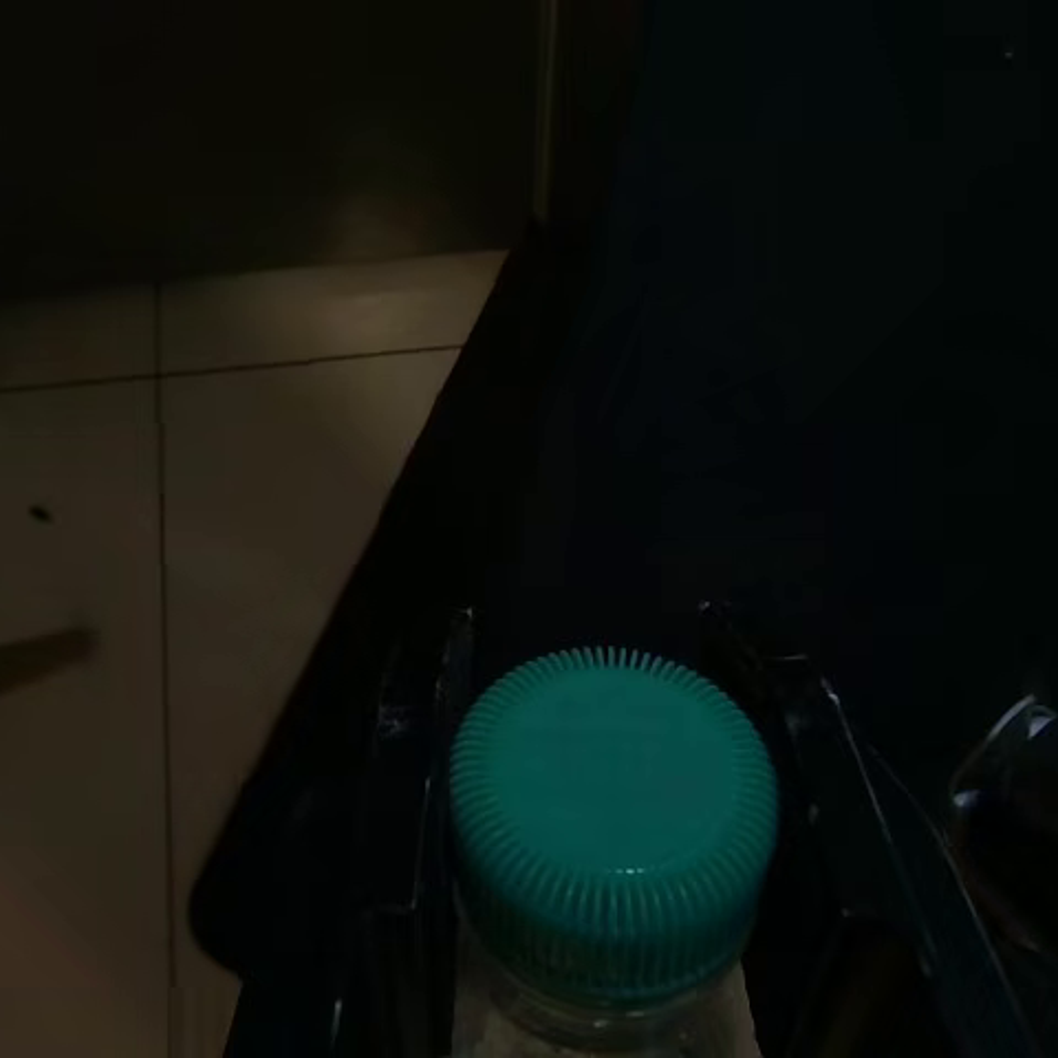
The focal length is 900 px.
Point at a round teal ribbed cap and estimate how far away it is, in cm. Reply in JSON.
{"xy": [616, 799], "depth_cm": 7.0}
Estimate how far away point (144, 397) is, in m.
0.73
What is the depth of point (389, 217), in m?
0.71
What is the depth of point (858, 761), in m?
0.08
